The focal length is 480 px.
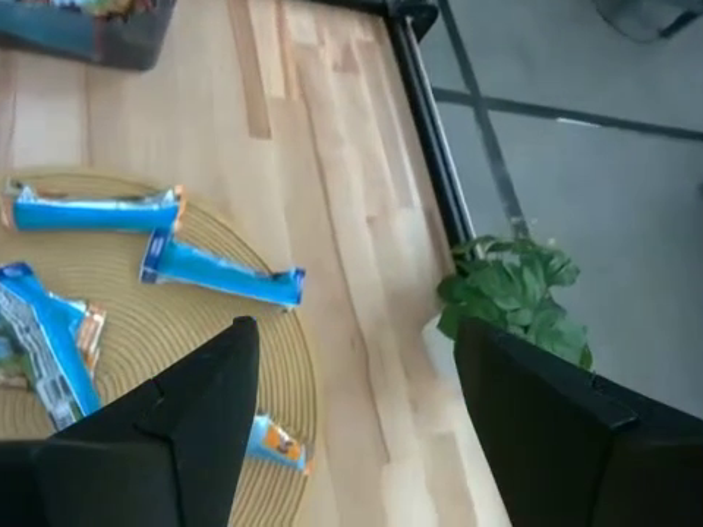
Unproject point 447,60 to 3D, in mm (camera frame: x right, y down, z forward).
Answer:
(408, -869, 2054)

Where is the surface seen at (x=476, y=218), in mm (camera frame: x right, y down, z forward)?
(457, -165, 1782)

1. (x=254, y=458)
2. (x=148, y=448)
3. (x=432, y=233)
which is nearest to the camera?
(x=148, y=448)

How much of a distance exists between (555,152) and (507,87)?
1.208 feet

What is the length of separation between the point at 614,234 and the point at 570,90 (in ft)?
2.607

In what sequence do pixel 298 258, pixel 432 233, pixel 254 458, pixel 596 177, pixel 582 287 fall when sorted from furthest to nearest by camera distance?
pixel 596 177
pixel 582 287
pixel 432 233
pixel 298 258
pixel 254 458

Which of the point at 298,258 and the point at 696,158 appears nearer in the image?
the point at 298,258

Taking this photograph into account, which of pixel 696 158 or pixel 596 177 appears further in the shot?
pixel 696 158

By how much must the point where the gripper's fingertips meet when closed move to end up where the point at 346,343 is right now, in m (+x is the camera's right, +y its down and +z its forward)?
(-0.009, 0.053, 0.316)

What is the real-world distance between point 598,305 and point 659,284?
0.453 m

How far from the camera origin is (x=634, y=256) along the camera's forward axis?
7.039ft

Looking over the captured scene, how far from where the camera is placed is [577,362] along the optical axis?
1.216 ft

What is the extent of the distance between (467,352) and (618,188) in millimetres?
2531

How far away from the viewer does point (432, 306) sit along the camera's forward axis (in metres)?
0.483

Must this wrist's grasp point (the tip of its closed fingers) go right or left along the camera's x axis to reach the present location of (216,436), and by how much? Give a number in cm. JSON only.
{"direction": "left", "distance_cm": 2.5}

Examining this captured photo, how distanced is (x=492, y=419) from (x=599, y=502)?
0.092 feet

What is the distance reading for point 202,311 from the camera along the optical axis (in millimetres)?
375

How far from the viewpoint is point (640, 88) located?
2753 mm

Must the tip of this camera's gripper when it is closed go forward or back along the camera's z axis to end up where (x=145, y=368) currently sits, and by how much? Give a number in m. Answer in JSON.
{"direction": "forward", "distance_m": 0.231}

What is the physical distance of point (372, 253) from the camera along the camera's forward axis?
474mm

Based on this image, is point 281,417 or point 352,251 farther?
point 352,251

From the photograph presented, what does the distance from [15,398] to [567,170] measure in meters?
2.251

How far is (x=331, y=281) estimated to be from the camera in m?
0.441

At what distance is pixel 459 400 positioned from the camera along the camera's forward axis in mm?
458

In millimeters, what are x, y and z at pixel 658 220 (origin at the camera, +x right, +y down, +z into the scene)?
(1457, -206, 2338)

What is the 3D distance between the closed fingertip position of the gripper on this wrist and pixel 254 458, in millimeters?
285

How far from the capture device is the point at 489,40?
2264mm
